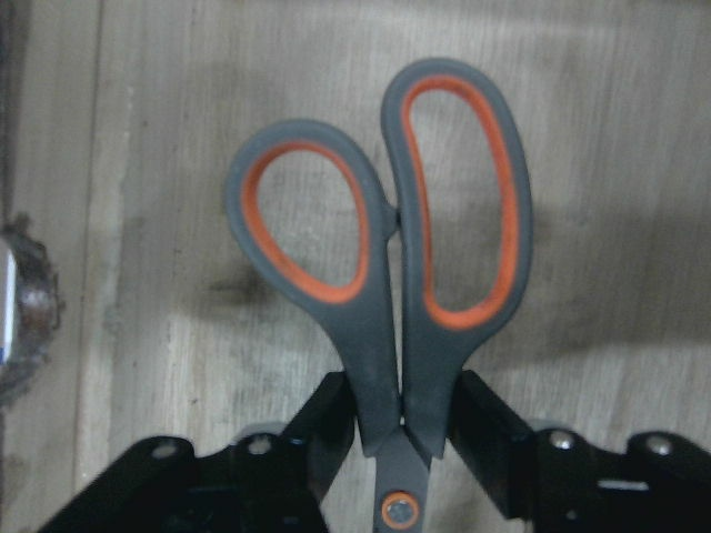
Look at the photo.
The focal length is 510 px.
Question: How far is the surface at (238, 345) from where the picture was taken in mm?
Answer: approx. 185 mm

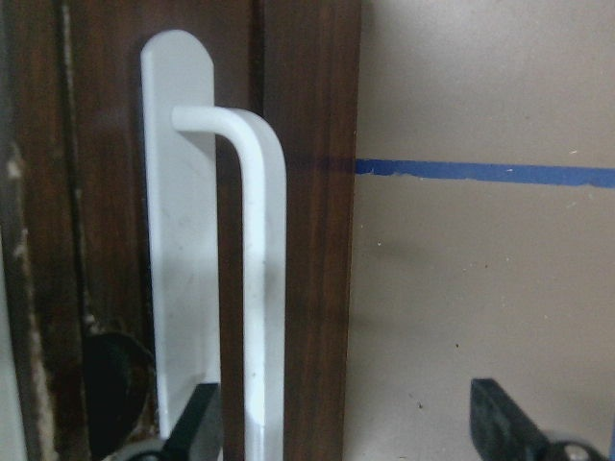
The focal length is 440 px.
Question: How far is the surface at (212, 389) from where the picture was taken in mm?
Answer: approx. 141 mm

